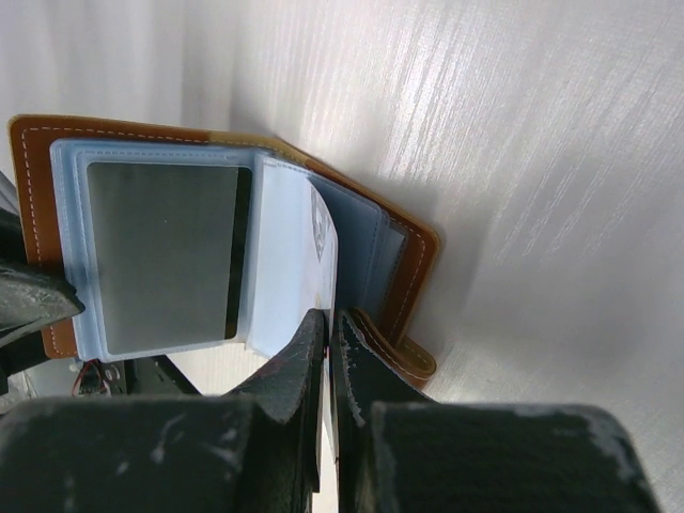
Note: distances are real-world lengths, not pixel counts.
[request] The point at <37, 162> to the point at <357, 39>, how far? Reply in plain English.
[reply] The segment joining the point at <37, 162> and the point at <357, 39> has a length of 105 mm.
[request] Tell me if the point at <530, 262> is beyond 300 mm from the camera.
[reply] no
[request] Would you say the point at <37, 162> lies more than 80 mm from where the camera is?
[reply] yes
